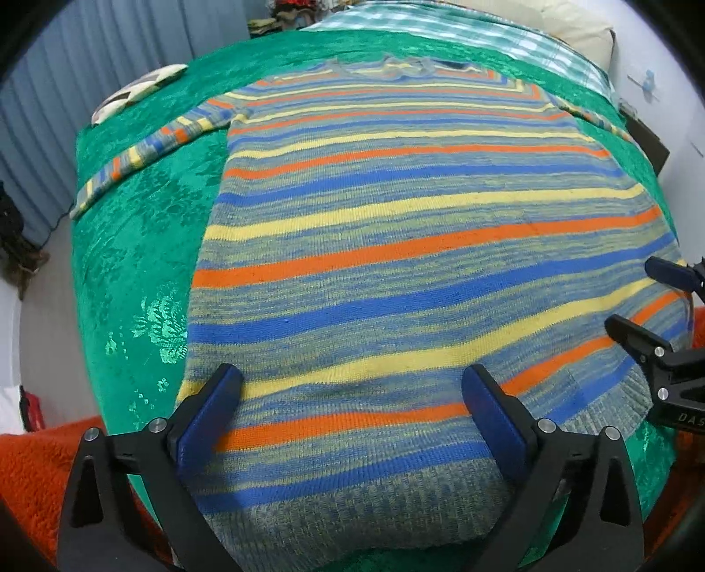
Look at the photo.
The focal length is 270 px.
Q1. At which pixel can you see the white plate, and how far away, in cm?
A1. not visible

Q2. What's the depth of the green bedspread @ (x=132, y=264) in this frame?
A2. 13.0 centimetres

Q3. From pixel (x=267, y=331), how far is the striped sweater @ (x=397, y=247)?
A3. 6.7 centimetres

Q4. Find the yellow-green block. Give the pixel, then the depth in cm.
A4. not visible

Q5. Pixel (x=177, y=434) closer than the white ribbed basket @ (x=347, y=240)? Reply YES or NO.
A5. no white ribbed basket visible

